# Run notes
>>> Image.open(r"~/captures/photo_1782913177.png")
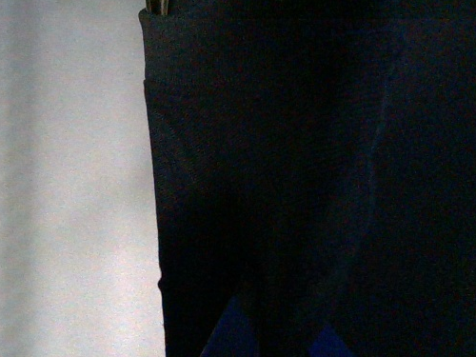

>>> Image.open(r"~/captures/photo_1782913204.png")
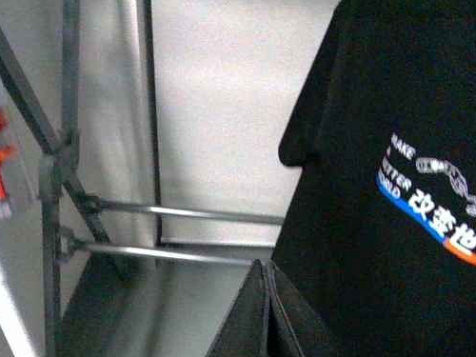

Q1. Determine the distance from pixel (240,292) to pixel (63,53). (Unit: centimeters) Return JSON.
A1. {"answer_cm": 89.6}

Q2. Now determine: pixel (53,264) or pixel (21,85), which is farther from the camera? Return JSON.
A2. {"answer": "pixel (53,264)"}

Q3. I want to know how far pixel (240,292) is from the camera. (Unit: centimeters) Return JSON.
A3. {"answer_cm": 8.3}

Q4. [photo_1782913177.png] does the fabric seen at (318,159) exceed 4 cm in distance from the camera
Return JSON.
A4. {"answer": true}

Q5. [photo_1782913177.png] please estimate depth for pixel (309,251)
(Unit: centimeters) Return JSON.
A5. {"answer_cm": 7.5}

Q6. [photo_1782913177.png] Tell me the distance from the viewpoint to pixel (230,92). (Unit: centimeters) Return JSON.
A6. {"answer_cm": 10.8}

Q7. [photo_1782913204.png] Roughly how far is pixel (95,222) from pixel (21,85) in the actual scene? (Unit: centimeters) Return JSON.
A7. {"answer_cm": 51.4}

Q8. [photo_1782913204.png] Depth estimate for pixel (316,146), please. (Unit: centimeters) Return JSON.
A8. {"answer_cm": 63.2}

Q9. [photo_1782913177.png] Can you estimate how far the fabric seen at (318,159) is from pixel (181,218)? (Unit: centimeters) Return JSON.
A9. {"answer_cm": 5.5}

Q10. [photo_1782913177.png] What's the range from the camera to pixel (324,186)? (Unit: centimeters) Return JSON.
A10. {"answer_cm": 7.5}

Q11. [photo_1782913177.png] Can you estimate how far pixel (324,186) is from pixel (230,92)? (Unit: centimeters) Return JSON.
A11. {"answer_cm": 4.6}

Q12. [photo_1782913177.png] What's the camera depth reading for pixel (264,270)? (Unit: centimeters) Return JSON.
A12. {"answer_cm": 7.8}

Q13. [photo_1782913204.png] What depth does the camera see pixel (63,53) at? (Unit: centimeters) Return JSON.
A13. {"answer_cm": 83.5}

